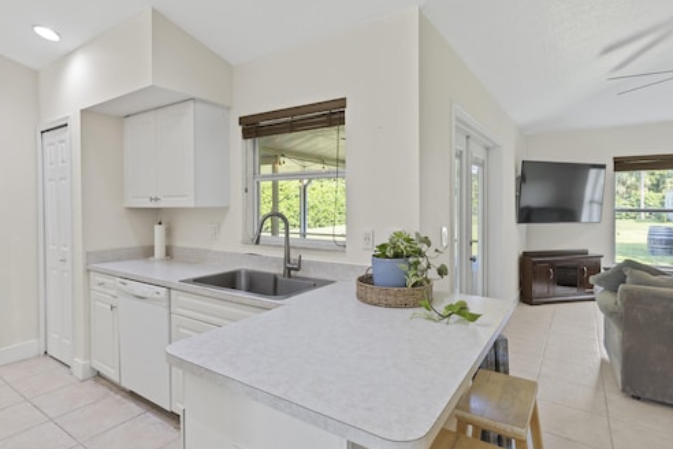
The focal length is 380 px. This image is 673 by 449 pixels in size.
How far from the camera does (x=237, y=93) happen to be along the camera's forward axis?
108 inches

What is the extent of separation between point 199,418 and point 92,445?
1.52m

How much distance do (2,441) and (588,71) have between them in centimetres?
520

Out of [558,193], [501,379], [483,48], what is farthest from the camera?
[558,193]

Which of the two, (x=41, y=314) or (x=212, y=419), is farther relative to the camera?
(x=41, y=314)

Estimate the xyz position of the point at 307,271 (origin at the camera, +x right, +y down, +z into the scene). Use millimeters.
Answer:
(-196, 296, 2420)

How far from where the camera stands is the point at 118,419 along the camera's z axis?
232cm

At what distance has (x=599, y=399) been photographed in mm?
2755

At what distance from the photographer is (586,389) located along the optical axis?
2.89 metres

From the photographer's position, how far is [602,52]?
3152mm

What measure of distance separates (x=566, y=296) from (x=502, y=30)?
4.25 meters

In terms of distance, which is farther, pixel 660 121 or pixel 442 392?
pixel 660 121

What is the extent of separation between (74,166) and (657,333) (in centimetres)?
429

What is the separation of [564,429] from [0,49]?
4.85 metres

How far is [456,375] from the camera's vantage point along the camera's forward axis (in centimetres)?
102

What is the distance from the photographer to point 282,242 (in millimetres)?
2678

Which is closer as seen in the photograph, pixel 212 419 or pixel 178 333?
pixel 212 419

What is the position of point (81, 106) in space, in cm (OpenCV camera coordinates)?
(-193, -90, 270)

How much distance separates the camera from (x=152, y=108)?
277 cm

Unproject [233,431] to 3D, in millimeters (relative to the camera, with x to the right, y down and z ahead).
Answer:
(-281, 555, 1028)

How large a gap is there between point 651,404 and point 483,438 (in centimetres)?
190

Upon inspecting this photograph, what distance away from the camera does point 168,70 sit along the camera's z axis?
2.30 metres

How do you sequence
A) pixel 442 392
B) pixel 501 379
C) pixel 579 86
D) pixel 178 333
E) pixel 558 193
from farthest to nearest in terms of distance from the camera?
pixel 558 193
pixel 579 86
pixel 178 333
pixel 501 379
pixel 442 392
